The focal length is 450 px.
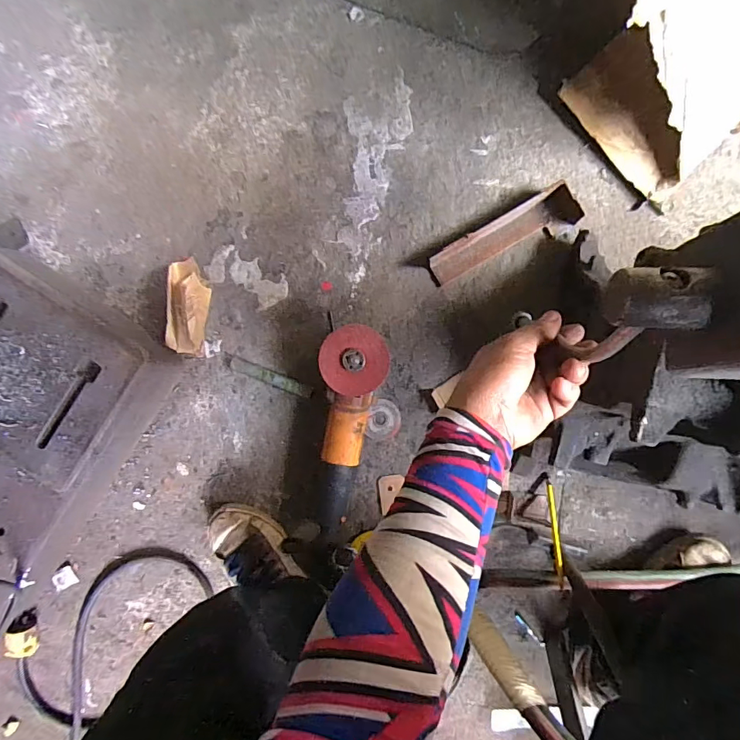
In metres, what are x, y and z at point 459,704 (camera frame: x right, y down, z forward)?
(0.137, 0.514, 0.652)

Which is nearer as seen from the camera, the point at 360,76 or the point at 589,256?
the point at 589,256

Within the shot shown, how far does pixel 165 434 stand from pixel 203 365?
0.125m

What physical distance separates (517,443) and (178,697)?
353 mm

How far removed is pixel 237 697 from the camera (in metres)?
0.402

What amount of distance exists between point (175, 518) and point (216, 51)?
73.7cm

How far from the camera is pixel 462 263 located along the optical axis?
686mm

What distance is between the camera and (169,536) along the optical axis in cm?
69.4

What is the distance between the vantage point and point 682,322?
0.819ft

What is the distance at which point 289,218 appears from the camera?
71.3 centimetres

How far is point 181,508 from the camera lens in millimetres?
693

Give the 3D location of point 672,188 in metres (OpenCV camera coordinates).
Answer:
(0.449, -0.266, 0.686)

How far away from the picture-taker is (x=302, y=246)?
706 mm

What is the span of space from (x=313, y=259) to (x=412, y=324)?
182 mm

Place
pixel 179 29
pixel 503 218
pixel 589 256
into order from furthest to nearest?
pixel 179 29, pixel 503 218, pixel 589 256

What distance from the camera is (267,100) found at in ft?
2.408

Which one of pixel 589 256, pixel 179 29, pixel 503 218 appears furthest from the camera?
pixel 179 29

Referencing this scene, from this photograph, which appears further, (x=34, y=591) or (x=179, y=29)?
(x=179, y=29)

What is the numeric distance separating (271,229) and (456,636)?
0.623m

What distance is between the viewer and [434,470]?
0.308 meters

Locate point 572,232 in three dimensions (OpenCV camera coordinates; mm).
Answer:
(300, -201, 683)

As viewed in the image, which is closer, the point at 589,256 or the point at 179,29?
the point at 589,256

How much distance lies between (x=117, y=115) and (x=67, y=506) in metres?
0.615
